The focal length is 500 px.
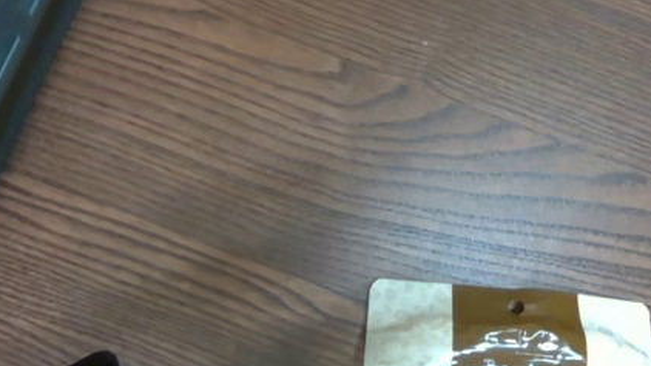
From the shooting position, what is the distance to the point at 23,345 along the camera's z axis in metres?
0.271

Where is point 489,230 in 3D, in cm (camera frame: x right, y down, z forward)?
(9.1, 2.6, 26.8)

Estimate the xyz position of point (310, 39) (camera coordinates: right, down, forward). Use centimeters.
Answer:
(-0.8, -8.1, 29.0)

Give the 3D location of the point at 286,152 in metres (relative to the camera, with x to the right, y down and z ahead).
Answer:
(-0.021, -0.017, 0.280)

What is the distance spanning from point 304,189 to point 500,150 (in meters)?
0.112

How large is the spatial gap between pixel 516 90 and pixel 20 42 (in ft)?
0.826

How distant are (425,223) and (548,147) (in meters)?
0.083

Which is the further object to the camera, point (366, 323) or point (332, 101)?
point (332, 101)

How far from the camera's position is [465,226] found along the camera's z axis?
10.60 inches

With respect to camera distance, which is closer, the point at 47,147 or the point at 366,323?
the point at 366,323

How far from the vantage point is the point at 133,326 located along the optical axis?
10.62 inches

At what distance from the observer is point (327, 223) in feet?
0.896

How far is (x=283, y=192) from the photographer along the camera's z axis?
277 millimetres

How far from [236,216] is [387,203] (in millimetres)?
82

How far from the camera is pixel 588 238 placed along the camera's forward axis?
0.869 ft

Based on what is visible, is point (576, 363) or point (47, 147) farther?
point (47, 147)

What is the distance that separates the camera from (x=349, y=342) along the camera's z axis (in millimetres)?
263

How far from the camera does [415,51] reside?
28.6 centimetres

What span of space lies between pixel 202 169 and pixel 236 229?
0.038m

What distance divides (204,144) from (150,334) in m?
0.104

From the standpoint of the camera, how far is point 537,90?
279mm
